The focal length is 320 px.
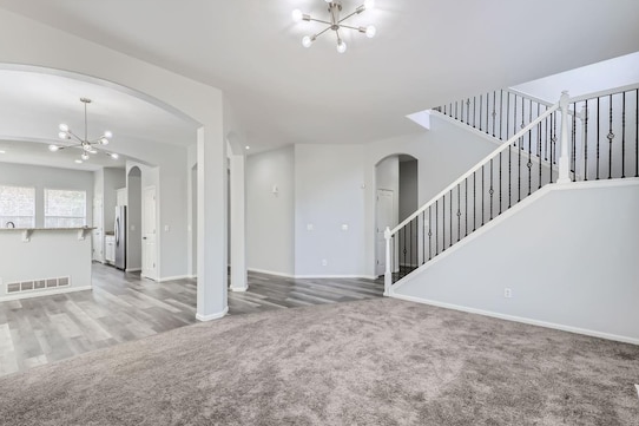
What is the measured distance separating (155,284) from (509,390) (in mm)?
6274

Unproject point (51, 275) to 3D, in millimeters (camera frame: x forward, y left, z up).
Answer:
(5559, 4818, -1131)

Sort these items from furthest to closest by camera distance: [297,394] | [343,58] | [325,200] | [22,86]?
1. [325,200]
2. [22,86]
3. [343,58]
4. [297,394]

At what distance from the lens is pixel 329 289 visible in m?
5.93

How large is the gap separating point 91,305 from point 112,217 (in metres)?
6.15

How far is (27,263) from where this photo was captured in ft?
17.4

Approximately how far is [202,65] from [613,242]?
4.97m

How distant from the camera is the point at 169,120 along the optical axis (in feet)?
18.0

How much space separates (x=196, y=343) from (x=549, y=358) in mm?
3497

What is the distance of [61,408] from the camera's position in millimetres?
2086

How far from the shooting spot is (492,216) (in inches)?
215

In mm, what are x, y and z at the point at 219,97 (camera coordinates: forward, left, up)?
(4299, 1347, 1549)

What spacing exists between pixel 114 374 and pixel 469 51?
4.61 metres

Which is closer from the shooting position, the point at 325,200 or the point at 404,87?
the point at 404,87

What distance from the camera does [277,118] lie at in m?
5.48

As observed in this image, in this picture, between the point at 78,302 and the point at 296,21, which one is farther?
the point at 78,302

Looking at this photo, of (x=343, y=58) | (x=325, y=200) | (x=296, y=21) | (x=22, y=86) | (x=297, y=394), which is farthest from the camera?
(x=325, y=200)

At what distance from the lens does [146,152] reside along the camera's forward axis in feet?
22.0

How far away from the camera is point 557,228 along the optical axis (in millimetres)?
3799

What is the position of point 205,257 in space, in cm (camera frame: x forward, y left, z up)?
(408, 149, -59)

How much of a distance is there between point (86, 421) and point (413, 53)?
4212 millimetres

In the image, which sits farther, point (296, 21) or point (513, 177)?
point (513, 177)

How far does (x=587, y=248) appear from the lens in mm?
3605
